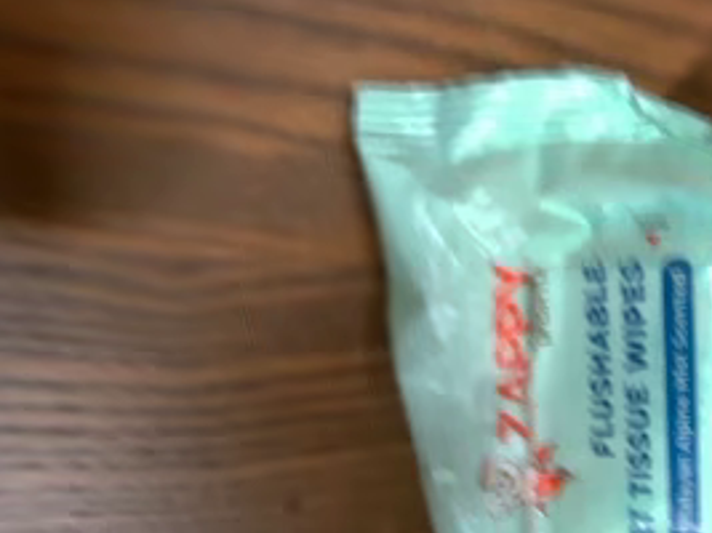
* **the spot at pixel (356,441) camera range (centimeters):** 16.4
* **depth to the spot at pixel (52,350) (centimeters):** 13.9
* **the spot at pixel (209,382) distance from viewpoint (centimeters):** 15.0
